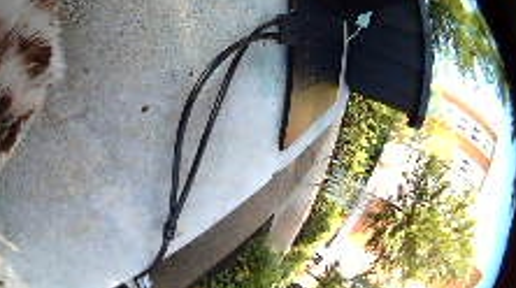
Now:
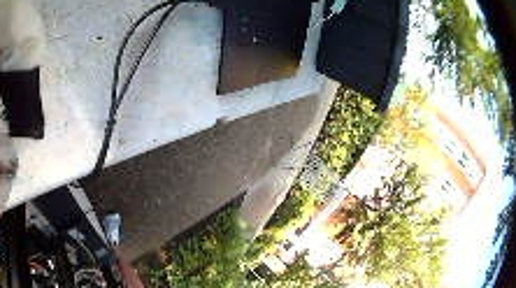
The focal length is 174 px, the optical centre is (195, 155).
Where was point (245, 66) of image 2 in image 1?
[303, 111]
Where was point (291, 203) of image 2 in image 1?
[318, 217]
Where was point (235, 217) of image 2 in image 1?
[266, 243]
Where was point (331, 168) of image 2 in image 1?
[352, 174]
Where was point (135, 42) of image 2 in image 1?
[201, 110]
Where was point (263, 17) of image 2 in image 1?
[318, 49]
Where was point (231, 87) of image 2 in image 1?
[291, 138]
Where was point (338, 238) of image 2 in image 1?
[369, 245]
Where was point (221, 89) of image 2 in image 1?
[285, 144]
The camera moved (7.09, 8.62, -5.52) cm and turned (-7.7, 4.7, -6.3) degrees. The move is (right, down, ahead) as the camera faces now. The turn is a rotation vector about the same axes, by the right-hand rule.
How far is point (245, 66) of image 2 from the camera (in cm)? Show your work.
Match in image 1: (303, 111)
Lens distortion: too large to triangulate
Depth by eye ≈ 31.4 cm
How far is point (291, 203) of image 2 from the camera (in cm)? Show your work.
Match in image 1: (318, 217)
Lens distortion: too large to triangulate
Depth by eye ≈ 456.2 cm
